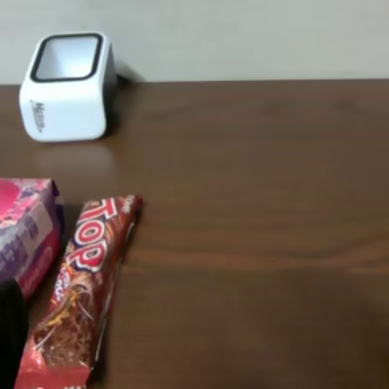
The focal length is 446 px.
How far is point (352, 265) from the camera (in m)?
0.32
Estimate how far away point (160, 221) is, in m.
0.37
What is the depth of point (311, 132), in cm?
48.9
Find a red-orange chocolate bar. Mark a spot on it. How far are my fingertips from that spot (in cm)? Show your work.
Where the fingertips would meet: at (238, 313), depth ≈ 9.5 cm
Red-orange chocolate bar: at (81, 293), depth ≈ 27.3 cm
Ahead = object depth - fingertip depth = 27.3 - 9.5 = 17.8 cm
Right of the fingertips ≈ -9.7 cm
Down from the fingertips ≈ 5.4 cm
Total distance = √(ahead² + right² + down²) = √(17.8² + (-9.7)² + 5.4²) = 21.0 cm
